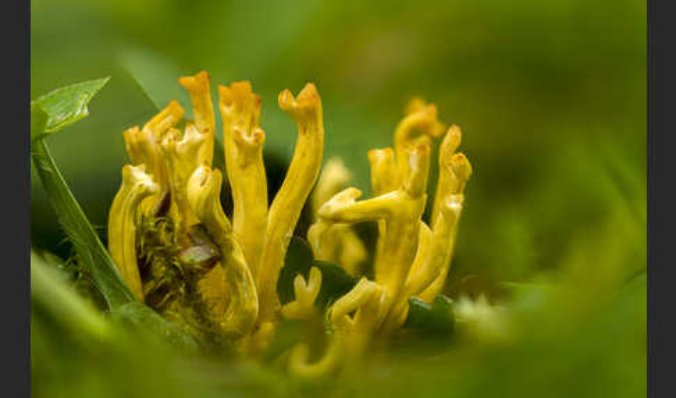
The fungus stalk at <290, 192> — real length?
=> The object referred to as the fungus stalk at <290, 192> is roughly 33 mm long.
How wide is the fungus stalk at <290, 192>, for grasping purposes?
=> The true width of the fungus stalk at <290, 192> is 4 mm.
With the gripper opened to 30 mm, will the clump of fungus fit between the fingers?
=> No.
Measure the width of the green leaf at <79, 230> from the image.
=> For the green leaf at <79, 230>, the width is 3 mm.
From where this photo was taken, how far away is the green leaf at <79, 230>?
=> Seen from the camera, the green leaf at <79, 230> lies at a depth of 205 mm.
